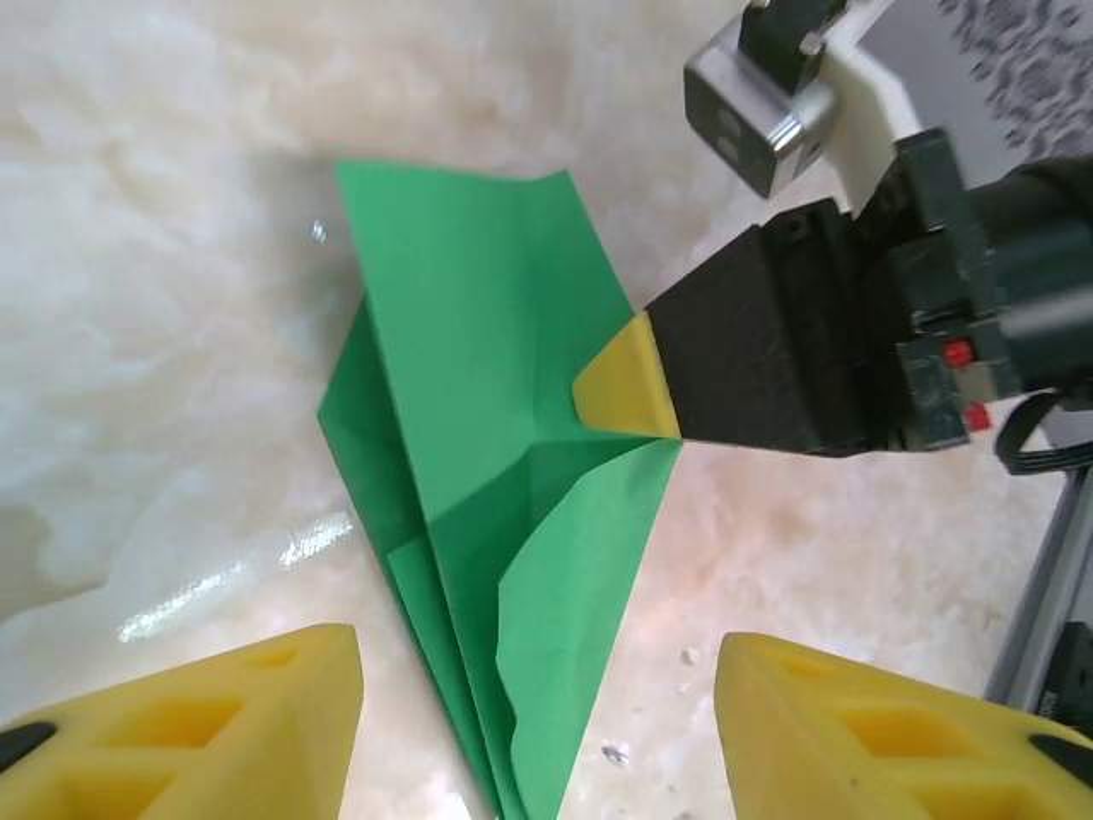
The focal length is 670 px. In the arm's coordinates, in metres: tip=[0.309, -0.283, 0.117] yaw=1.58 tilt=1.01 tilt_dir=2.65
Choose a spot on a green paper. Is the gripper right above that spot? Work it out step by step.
Green paper: pixel (506, 513)
Where the gripper would land: (300, 668)
Offset right in the picture ≈ 0.055 m
Offset up in the picture ≈ 0.046 m
Picture right, in the arm's axes = (cos(yaw), sin(yaw)) = (cos(1.58), sin(1.58)) = (-0.009, 1.000)
Picture up, in the arm's axes = (-sin(yaw), cos(yaw)) = (-1.000, -0.009)
Move = offset right · picture right + offset up · picture up = 0.055 · (-0.009, 1.000) + 0.046 · (-1.000, -0.009) = (-0.046, 0.055) m
Target = tip + move = (0.309, -0.283) + (-0.046, 0.055) = (0.263, -0.228) m
Length of the move = √((-0.046)² + 0.055²) = 0.072 m
Lined up (within 0.02 m)? 0.072 ≥ 0.02, so no
